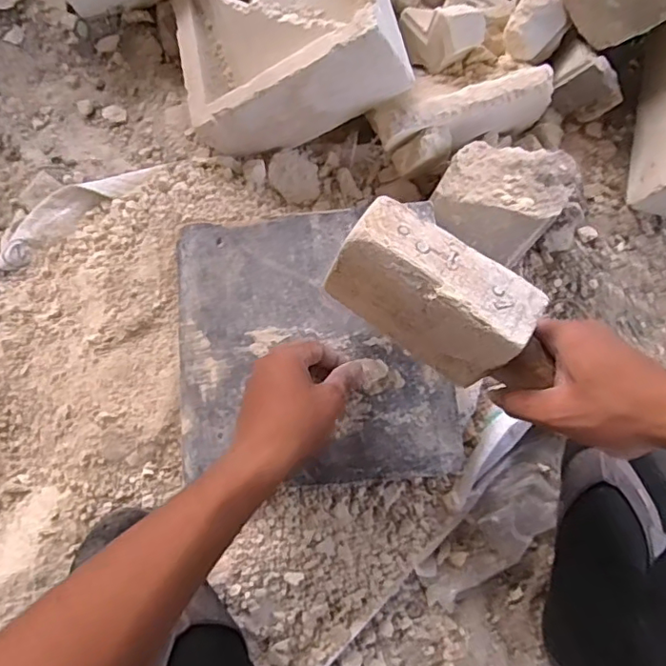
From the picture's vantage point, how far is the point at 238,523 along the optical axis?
1.133 ft

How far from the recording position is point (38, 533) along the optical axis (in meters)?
0.469

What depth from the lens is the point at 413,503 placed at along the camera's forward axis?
0.534 m

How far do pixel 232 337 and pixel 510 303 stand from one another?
246mm

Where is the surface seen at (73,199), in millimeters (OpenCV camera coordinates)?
(-266, -137, 546)

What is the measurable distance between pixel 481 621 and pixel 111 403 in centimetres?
40.5

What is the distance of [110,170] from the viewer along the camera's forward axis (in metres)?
0.568

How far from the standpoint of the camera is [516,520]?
0.548m

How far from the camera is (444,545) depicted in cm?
55.2

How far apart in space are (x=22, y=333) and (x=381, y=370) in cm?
34.9

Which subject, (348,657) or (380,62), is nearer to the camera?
(380,62)

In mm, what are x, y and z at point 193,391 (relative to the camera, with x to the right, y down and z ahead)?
(-124, 51, 489)

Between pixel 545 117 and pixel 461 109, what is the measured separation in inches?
5.46

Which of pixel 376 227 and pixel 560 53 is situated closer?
pixel 376 227

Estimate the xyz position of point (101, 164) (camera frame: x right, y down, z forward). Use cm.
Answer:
(-24.8, -18.1, 56.9)

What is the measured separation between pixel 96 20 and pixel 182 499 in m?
0.554

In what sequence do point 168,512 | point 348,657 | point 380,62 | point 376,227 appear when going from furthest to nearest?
point 348,657 > point 380,62 > point 376,227 > point 168,512

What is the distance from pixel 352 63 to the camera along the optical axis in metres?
0.475

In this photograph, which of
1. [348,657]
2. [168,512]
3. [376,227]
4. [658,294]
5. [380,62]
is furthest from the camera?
[658,294]

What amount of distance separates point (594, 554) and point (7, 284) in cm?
59.5

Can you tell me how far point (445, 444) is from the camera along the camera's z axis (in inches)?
19.36

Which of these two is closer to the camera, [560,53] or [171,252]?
[171,252]

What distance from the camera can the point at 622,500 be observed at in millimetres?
506
